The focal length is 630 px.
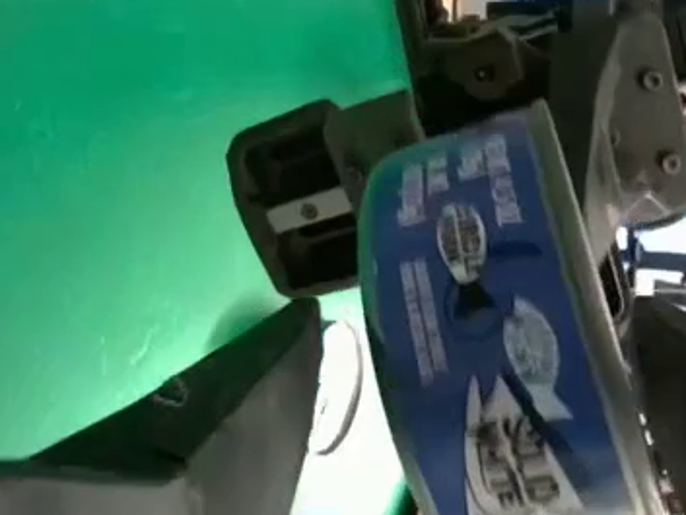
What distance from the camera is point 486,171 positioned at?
0.095 metres

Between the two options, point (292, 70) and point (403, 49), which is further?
point (403, 49)

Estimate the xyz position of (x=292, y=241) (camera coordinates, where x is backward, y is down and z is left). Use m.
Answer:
(-0.230, -0.006, 0.017)

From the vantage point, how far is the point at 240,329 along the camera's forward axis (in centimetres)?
37.8

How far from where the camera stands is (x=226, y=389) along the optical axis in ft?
0.245

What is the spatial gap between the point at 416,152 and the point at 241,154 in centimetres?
11.5

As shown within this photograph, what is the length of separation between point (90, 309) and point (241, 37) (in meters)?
0.167

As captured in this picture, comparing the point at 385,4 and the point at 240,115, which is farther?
the point at 385,4

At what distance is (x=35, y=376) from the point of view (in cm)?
26.1

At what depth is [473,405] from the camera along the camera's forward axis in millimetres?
87

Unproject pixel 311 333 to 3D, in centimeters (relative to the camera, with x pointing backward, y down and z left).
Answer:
(-9.8, 1.1, 0.4)

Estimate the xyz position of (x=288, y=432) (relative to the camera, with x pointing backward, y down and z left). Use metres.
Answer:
(-0.089, 0.024, 0.007)

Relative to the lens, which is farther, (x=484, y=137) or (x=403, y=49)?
(x=403, y=49)

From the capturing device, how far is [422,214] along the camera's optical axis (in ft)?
0.318

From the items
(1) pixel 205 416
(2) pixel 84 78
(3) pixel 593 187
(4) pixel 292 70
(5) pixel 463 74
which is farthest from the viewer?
(4) pixel 292 70

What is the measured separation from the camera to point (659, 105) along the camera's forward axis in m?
0.158

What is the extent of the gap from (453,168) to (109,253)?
0.222 meters

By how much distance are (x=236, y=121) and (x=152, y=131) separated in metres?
0.064

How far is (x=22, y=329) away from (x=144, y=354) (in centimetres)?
6.7

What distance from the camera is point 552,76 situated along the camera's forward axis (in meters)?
0.152

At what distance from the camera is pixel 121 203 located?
0.950ft

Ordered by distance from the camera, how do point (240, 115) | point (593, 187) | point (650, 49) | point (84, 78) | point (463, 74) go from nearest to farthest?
point (593, 187) < point (650, 49) < point (463, 74) < point (84, 78) < point (240, 115)

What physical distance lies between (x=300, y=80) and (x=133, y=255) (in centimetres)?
17.3
